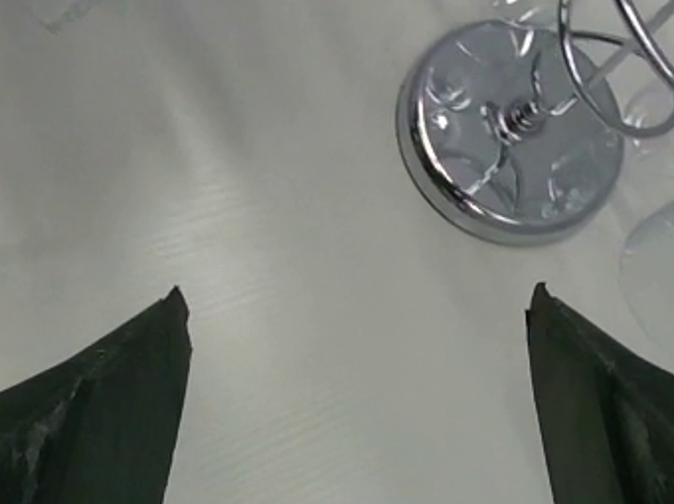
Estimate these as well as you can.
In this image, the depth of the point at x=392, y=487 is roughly 42 cm.
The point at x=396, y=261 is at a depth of 45 cm.
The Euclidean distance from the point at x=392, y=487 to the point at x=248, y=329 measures 11 cm.
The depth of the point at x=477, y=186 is 45 cm.
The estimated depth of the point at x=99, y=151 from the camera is 43 cm.
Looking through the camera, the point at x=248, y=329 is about 42 cm away.
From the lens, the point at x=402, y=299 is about 44 cm away.
